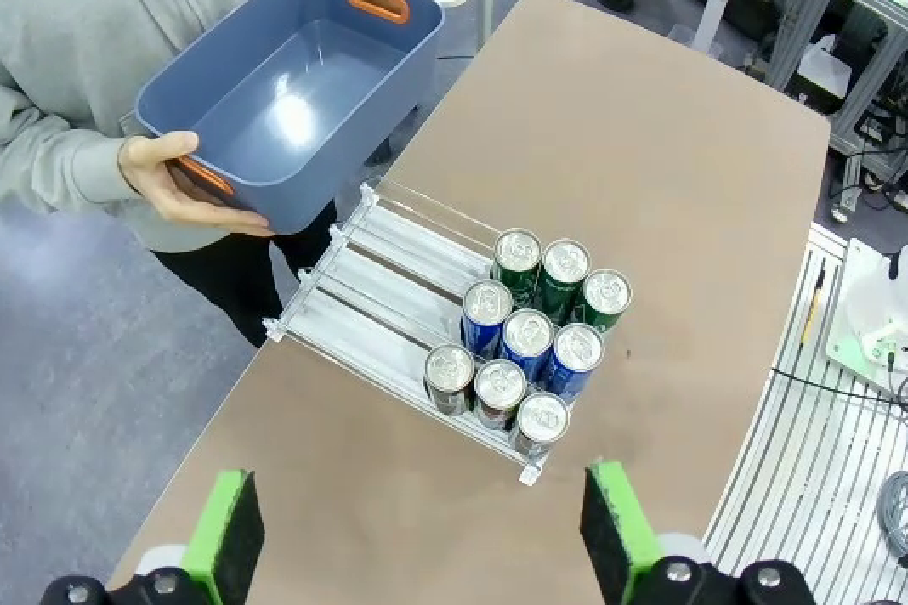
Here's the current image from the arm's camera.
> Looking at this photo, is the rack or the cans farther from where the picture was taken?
The rack.
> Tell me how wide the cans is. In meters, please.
0.048 m.
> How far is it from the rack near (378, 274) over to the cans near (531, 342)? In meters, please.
0.263 m.
